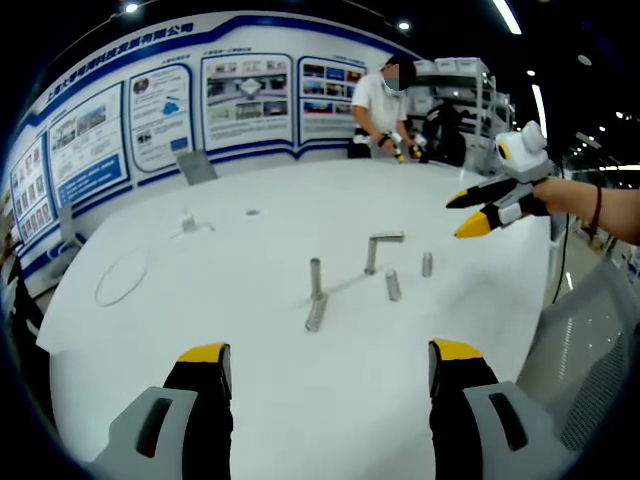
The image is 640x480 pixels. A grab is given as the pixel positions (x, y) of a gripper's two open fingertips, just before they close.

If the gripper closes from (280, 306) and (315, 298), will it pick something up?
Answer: No

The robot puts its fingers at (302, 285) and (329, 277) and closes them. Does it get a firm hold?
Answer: Yes

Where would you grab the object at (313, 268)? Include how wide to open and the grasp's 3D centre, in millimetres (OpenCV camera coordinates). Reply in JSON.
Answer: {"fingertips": [[306, 277], [327, 284]], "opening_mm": 29, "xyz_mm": [-11, 44, 258]}

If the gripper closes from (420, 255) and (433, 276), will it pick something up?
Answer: No

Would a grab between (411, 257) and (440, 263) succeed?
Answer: Yes

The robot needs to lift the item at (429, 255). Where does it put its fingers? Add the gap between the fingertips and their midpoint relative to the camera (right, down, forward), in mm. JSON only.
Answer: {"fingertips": [[411, 260], [441, 268]], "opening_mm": 55, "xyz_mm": [167, 32, 323]}

